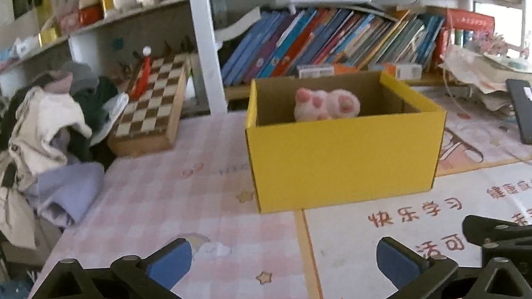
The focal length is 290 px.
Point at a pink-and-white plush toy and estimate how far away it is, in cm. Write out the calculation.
Position in the image: (327, 104)
Edge pixels: (295, 104), (360, 104)
Size in the image = 360 − 295 = 65 px
Physical size ≈ 10.6 cm
Distance = focal length × physical size ÷ size in the image = 290 × 10.6 ÷ 65 = 47.3 cm
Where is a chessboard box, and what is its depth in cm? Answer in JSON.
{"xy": [150, 106], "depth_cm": 55.3}
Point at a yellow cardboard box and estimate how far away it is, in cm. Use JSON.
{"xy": [345, 156], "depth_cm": 32.1}
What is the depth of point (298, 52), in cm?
69.8
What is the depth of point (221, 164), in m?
0.475
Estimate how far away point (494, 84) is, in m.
0.515
